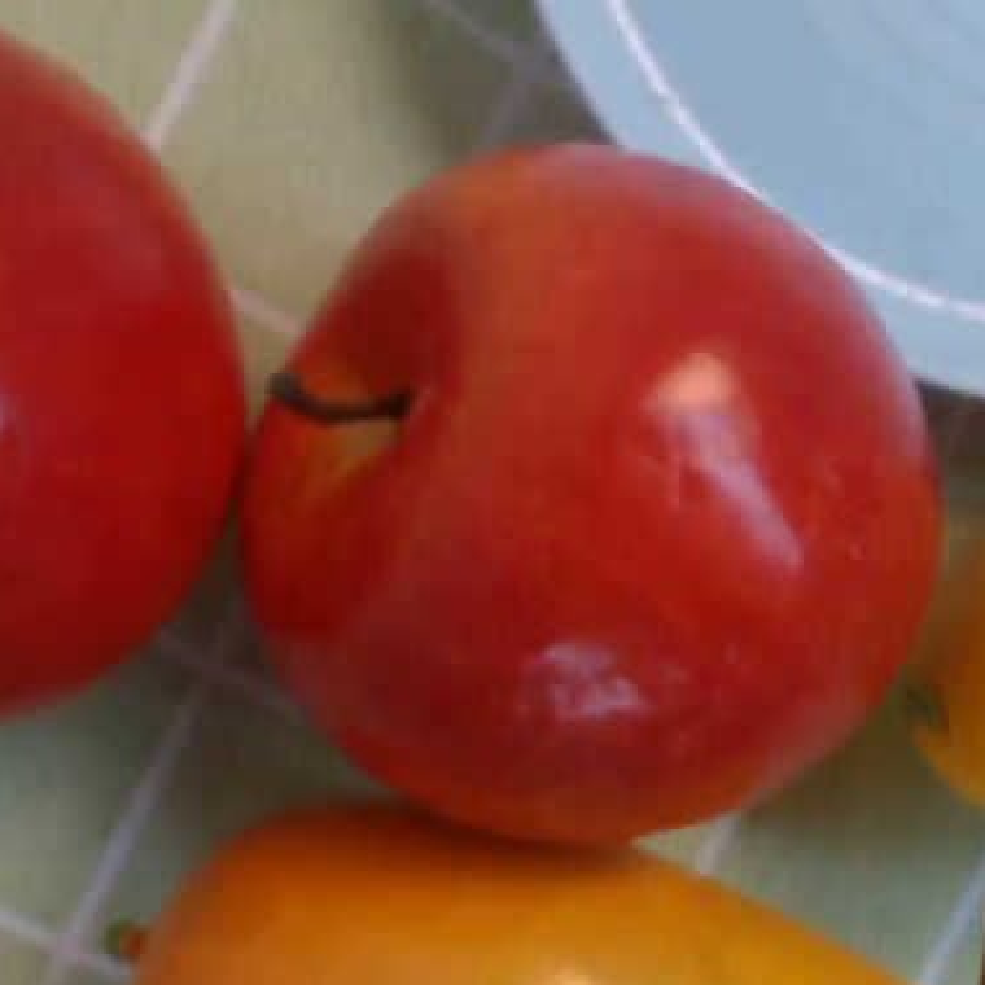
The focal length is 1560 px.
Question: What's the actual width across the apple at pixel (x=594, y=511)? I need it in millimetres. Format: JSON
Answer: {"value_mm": 78}

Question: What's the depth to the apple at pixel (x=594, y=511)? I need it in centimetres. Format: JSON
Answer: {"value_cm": 15.5}

